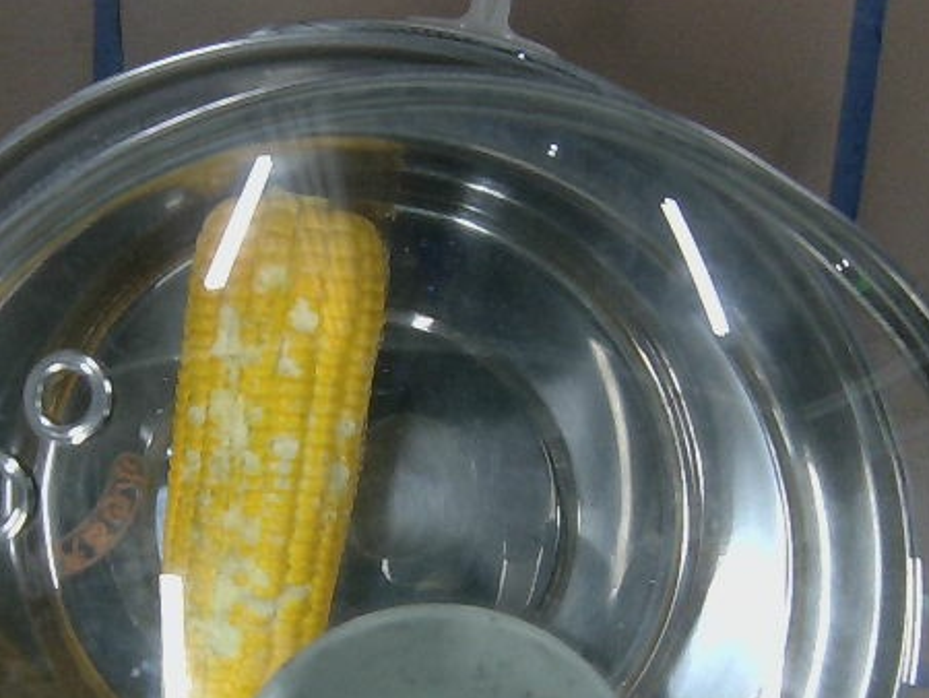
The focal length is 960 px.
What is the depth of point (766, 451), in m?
0.230
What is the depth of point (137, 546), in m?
0.250
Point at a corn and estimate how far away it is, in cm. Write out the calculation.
Pixel: (281, 343)
Opposite edges: (171, 498), (348, 525)
Apparent size = √((348 - 171)² + (525 - 498)²) = 179 px
True size ≈ 4.6 cm
Depth = focal length × true size / apparent size = 960 × 4.6 / 179 = 24.7 cm
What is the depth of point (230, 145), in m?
0.199
